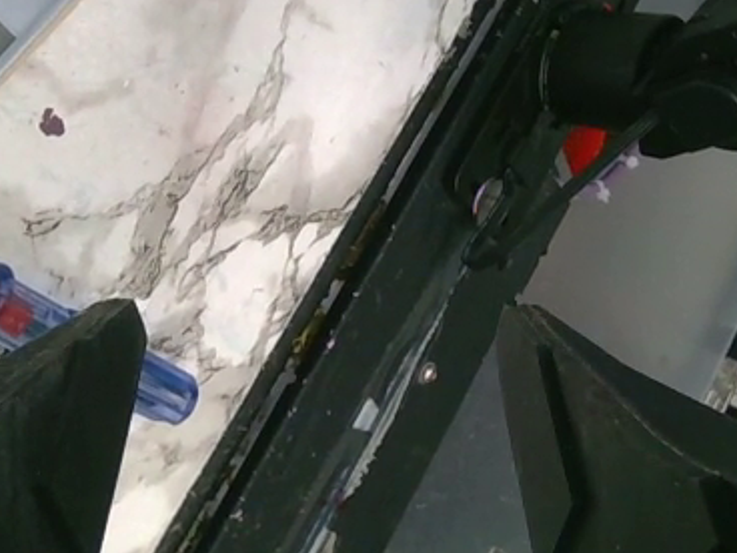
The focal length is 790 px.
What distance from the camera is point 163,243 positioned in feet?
0.957

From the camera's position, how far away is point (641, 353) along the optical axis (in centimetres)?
63.5

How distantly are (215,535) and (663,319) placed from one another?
43.0cm

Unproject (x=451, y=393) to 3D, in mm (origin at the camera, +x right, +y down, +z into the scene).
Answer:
(47, 66, 452)

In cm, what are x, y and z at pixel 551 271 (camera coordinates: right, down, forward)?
(11.4, -0.4, 49.5)

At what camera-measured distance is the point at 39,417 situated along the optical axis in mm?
102

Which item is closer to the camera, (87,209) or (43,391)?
(43,391)

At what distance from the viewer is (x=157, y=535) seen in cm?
33.4

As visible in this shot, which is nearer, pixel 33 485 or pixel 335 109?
pixel 33 485

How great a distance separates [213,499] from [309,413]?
2.33 inches

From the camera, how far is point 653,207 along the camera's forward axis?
57.2 cm

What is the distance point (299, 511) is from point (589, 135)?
261mm

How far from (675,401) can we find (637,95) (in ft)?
0.994

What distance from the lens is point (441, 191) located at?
39.6cm

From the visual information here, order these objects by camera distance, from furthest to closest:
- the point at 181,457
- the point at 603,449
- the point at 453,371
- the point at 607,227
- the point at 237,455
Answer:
the point at 607,227 → the point at 453,371 → the point at 237,455 → the point at 181,457 → the point at 603,449

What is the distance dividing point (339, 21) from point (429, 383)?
20.5cm

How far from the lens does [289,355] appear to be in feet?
1.172

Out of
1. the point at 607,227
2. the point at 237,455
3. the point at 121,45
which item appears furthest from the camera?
the point at 607,227

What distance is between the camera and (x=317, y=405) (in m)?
0.382

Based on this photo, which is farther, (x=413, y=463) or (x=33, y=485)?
(x=413, y=463)

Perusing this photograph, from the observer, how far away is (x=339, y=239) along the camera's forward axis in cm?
35.9

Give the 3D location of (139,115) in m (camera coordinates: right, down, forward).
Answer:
(-0.080, -0.056, 0.269)

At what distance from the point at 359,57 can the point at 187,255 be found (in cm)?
11.3
